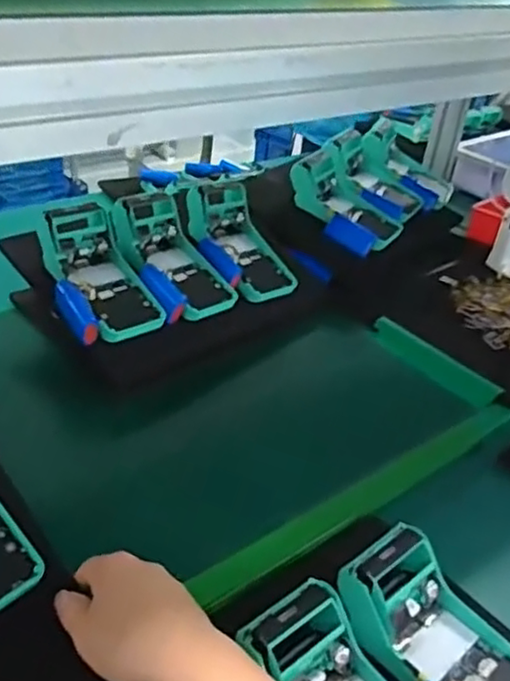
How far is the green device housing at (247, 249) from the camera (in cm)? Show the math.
Opposite edges: (200, 182), (267, 300)
Real size: about 17.1 cm
Apparent size = sqrt((267 - 200)^2 + (300 - 182)^2) = 136 px
Focal length: about 670 px
Distance from the camera = focal length * real size / apparent size = 670 * 17.1 / 136 = 84.2 cm
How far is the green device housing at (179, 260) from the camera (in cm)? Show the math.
Opposite edges: (127, 195), (210, 316)
Real size: about 17.1 cm
Apparent size = sqrt((210 - 127)^2 + (316 - 195)^2) = 147 px
Distance from the camera = focal length * real size / apparent size = 670 * 17.1 / 147 = 77.9 cm
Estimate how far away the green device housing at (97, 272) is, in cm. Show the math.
Opposite edges: (51, 208), (126, 340)
Real size: about 16.4 cm
Apparent size = sqrt((126 - 51)^2 + (340 - 208)^2) = 152 px
Distance from the camera = focal length * real size / apparent size = 670 * 16.4 / 152 = 72.3 cm
